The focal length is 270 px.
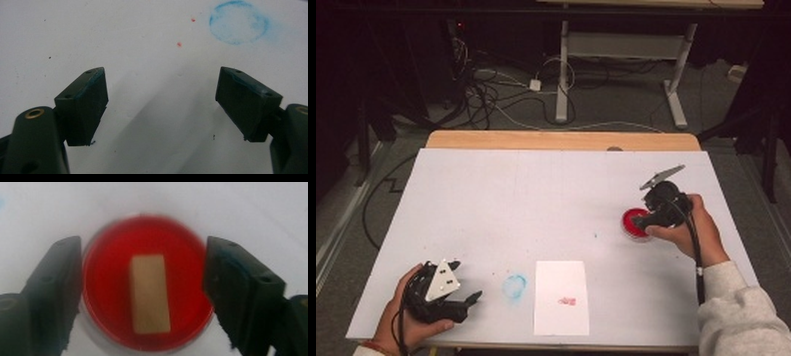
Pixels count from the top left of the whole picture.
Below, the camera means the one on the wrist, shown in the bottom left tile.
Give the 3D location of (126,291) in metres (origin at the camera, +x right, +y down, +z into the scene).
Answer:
(-0.015, 0.012, 0.147)

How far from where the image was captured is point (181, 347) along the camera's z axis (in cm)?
16.2

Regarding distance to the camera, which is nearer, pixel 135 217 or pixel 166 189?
pixel 135 217

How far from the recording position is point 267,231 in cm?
18.7

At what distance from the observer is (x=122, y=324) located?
142 millimetres

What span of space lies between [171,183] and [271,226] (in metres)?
0.074

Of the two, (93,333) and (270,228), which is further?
(270,228)

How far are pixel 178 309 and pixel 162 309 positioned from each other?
0.029 m

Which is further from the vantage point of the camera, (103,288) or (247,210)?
(247,210)

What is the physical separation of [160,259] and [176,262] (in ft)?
0.103

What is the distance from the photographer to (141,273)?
0.125 meters

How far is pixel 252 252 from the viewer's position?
18.2cm

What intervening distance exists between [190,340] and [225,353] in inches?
1.21

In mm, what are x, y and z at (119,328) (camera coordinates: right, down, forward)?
(-18, 31, 142)

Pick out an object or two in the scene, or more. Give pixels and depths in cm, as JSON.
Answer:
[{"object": "small tan wooden block", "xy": [150, 292], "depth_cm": 12.4}]

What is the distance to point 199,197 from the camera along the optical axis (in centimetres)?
18.1

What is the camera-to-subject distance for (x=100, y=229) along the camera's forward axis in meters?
0.163

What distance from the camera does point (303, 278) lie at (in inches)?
7.35
